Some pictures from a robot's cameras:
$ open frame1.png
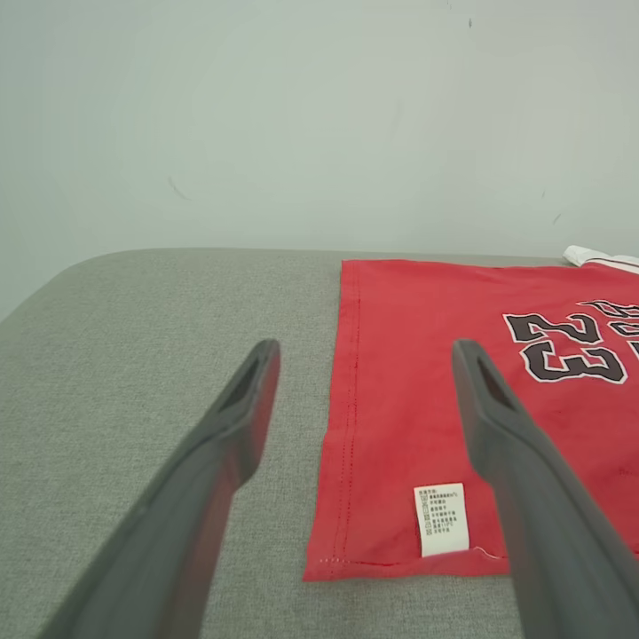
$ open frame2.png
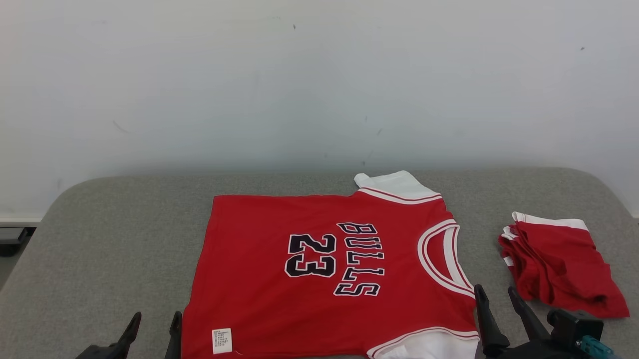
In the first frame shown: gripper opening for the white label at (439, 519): 25 millimeters.
